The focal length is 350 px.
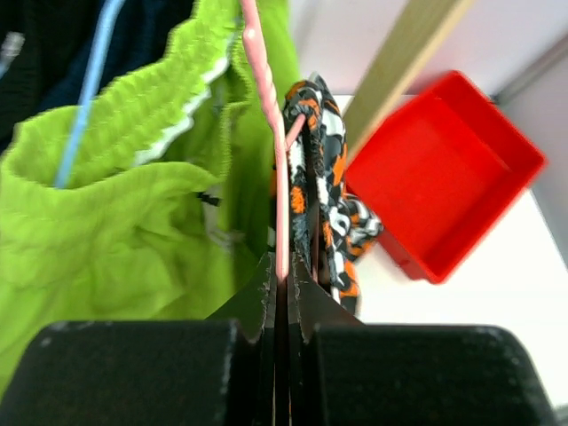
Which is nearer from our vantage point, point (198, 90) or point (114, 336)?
point (114, 336)

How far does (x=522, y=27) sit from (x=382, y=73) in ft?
1.903

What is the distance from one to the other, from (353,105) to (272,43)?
12.1 centimetres

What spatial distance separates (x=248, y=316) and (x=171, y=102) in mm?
195

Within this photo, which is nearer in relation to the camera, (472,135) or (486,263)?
(486,263)

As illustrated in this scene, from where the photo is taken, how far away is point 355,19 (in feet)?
1.983

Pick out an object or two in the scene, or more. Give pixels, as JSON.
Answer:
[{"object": "pink wire hanger", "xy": [282, 204]}]

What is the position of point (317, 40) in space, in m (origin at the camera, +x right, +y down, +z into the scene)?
(0.056, -0.322, 0.634)

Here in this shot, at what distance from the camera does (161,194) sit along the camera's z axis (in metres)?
0.227

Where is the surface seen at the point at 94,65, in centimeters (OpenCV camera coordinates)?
(-8.7, -6.8, 15.6)

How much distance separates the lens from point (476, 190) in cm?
76.6

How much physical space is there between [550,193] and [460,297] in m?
0.396

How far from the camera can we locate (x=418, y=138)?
2.555ft

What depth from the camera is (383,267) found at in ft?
2.166

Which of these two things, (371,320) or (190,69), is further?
(371,320)

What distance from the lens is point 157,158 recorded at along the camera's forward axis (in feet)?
0.780

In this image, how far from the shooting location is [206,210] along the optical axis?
0.357 m

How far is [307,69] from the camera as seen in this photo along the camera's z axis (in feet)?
2.308
